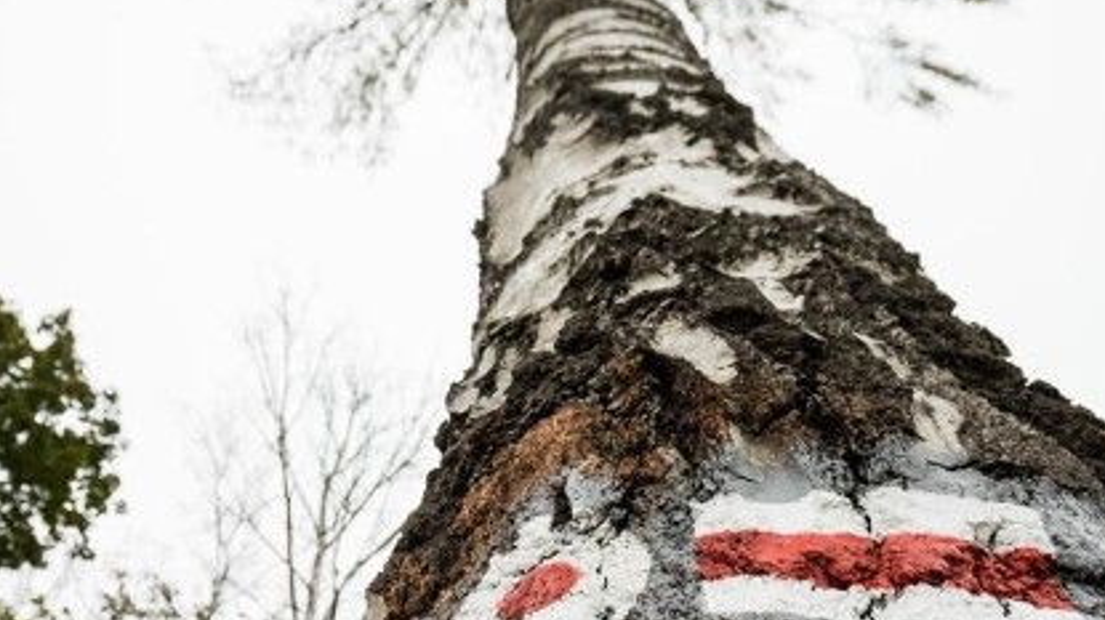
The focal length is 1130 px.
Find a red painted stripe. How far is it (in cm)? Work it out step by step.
Position in the image: (882, 562)
Edge pixels: (696, 549), (1063, 584)
Size in pixels = sqrt((1063 - 696)^2 + (584 - 549)^2) = 369 px
Physical size ≈ 9.4 cm
Distance from the camera = focal length * physical size / size in pixels = 1130 * 9.4 / 369 = 28.8 cm
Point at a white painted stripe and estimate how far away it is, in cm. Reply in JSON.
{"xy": [895, 610], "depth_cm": 27.3}
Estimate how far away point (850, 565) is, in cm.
28.6
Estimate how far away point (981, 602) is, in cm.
27.2
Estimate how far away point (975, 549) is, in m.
0.29
